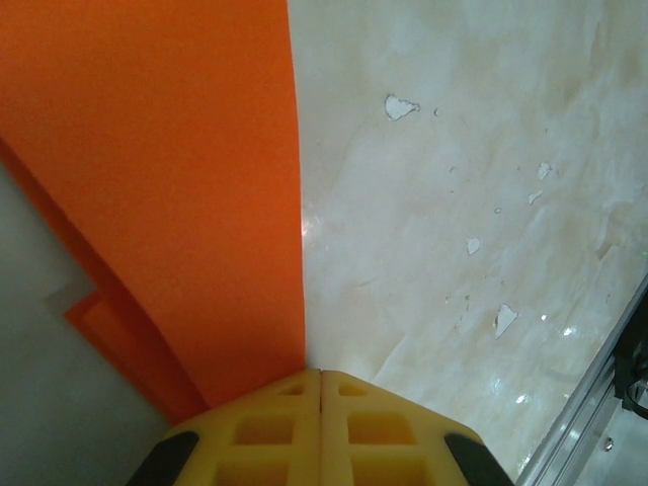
<question>please estimate depth for pixel (147, 450)
Give it in centimeters. A rough figure will do. Tell me briefly.</question>
<answer>It's about 7 centimeters away.</answer>
<question>Could you estimate how far pixel (306, 281) is from the camera (centimeters)? A rough figure will do. Tell me briefly.</question>
<answer>I'd say 9 centimeters.</answer>
<question>Guess how far pixel (218, 186) is from the lens. Give it in centimeters. A rough figure will do. Tell me briefly.</question>
<answer>Pixel (218, 186) sits about 7 centimeters away.</answer>
